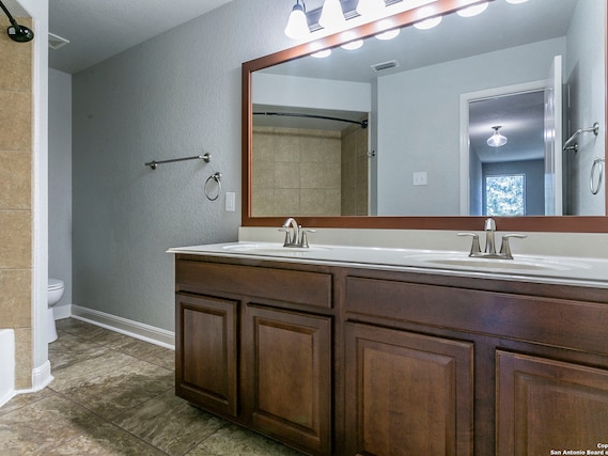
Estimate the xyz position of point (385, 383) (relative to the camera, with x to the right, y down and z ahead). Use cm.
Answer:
(25, 48, 108)

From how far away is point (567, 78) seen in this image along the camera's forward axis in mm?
1315

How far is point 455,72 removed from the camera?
4.99 ft

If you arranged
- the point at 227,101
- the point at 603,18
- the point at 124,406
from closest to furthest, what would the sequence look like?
the point at 603,18
the point at 124,406
the point at 227,101

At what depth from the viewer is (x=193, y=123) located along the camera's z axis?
2369mm

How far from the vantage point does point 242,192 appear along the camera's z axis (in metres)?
2.12

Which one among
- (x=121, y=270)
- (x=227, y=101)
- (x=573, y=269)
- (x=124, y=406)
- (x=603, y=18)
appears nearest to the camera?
(x=573, y=269)

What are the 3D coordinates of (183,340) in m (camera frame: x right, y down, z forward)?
(-0.56, 0.52, 1.62)

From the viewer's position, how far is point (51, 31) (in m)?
2.52

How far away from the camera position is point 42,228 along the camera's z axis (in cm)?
196

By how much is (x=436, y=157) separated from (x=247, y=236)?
1131 millimetres

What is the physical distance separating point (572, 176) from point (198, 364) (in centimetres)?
169

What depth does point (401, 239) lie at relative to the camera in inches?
63.2

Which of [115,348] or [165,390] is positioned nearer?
[165,390]

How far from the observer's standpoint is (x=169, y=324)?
2534 millimetres

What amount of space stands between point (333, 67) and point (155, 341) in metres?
2.25

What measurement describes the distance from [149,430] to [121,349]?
114 centimetres

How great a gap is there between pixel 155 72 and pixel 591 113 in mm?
2629

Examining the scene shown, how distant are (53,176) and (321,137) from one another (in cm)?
266

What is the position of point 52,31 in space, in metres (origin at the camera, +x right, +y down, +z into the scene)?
(-1.84, -1.44, 2.53)

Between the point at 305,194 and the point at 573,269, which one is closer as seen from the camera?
the point at 573,269

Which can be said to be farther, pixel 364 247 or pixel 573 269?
pixel 364 247

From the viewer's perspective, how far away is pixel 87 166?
10.2 feet
